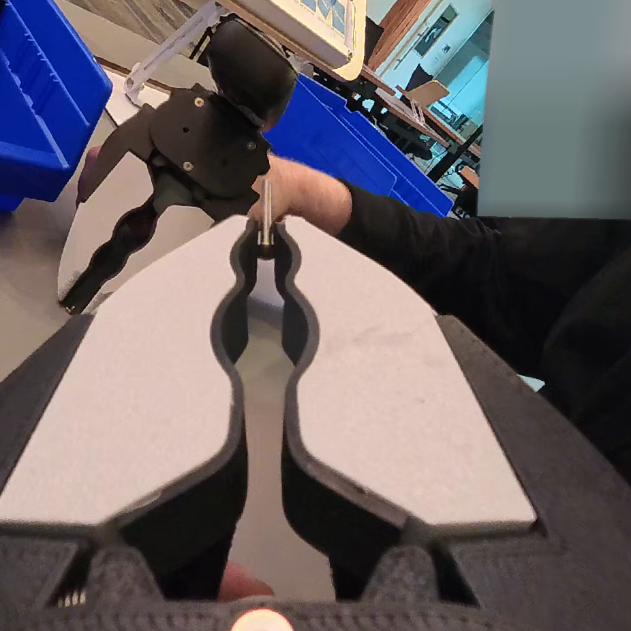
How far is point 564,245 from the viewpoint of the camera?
0.412m

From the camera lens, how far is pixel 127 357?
8.4 centimetres

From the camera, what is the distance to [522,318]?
1.401 feet

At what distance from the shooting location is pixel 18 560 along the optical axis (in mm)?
59

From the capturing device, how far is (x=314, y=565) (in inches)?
11.55

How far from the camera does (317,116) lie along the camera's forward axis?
0.739 meters

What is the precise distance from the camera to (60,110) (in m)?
0.301

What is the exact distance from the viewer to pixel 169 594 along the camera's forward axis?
22.3 centimetres
